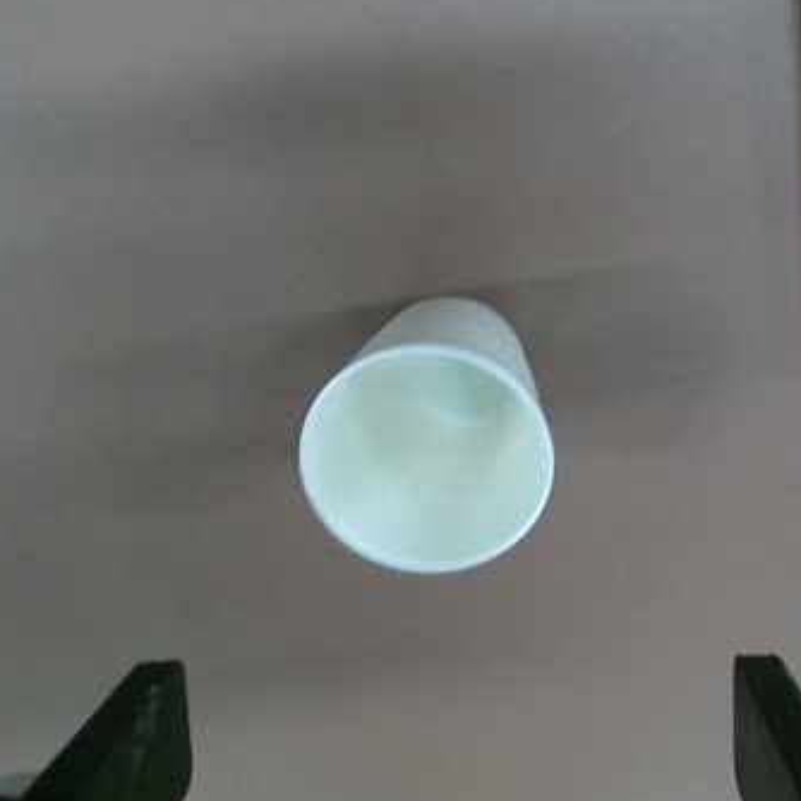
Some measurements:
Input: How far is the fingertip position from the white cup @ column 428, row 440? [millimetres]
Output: 187 millimetres
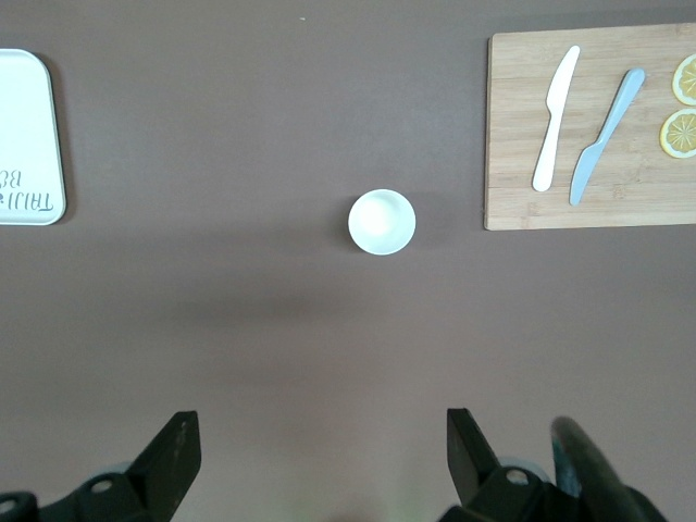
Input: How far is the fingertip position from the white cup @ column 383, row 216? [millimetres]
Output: 408 millimetres
